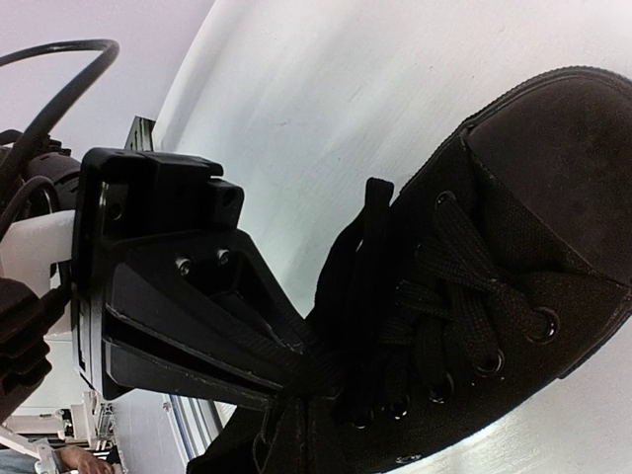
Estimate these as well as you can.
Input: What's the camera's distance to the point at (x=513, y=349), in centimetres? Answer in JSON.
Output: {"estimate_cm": 7.2}
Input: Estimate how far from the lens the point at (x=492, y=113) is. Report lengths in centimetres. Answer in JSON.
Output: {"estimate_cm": 9.3}
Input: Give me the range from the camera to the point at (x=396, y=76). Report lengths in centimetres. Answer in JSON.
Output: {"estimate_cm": 16.3}
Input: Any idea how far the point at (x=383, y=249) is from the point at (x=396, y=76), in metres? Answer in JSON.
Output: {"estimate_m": 0.104}
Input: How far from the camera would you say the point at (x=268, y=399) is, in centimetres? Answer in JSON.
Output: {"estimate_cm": 9.3}
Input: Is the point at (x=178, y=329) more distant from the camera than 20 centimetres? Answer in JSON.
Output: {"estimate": false}
